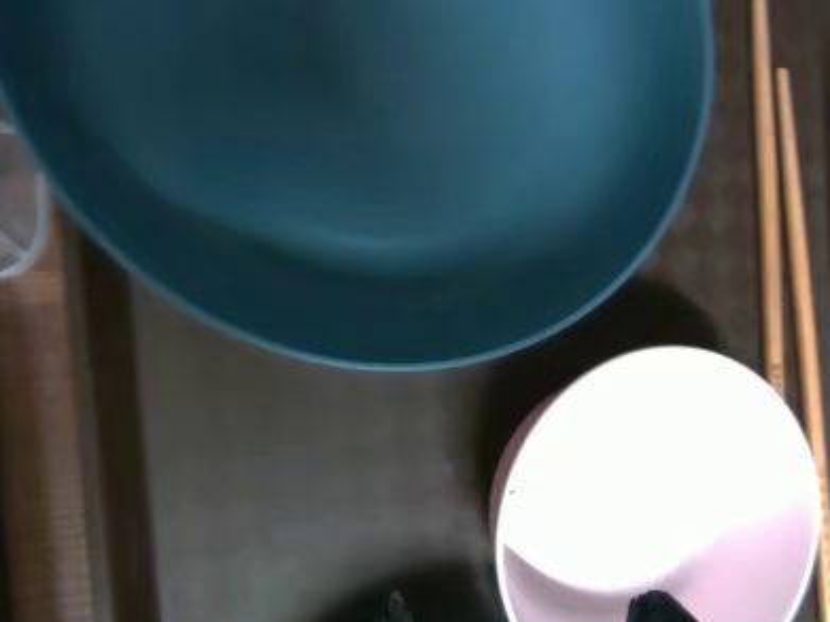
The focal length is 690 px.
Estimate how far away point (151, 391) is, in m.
0.218
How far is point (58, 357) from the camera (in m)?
0.210
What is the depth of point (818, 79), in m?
0.296
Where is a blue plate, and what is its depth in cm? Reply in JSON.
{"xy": [385, 173], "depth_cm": 23.9}
